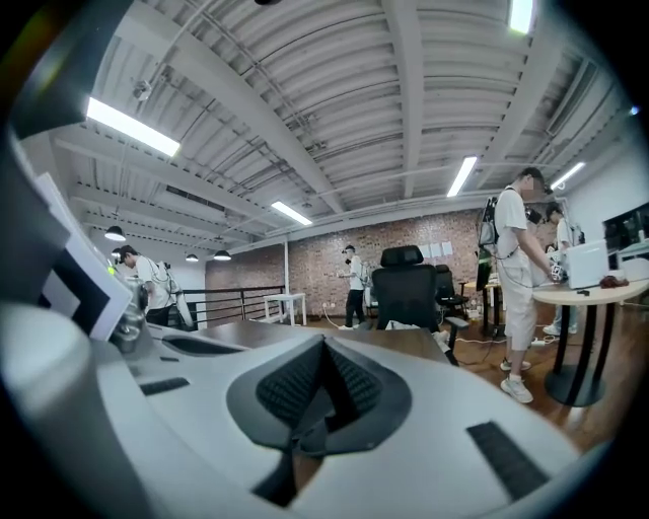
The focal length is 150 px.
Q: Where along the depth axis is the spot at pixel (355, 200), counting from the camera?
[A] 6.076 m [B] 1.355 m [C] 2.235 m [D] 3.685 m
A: D
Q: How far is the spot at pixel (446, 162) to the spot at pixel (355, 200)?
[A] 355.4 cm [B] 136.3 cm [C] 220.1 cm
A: C
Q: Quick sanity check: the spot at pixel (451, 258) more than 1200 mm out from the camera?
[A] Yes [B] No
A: A
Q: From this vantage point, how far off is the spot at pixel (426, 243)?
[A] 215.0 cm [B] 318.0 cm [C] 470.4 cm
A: B
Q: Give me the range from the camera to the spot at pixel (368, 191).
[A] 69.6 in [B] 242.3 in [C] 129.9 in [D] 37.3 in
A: C
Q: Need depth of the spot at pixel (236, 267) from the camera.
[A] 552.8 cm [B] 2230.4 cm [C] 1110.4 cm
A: A
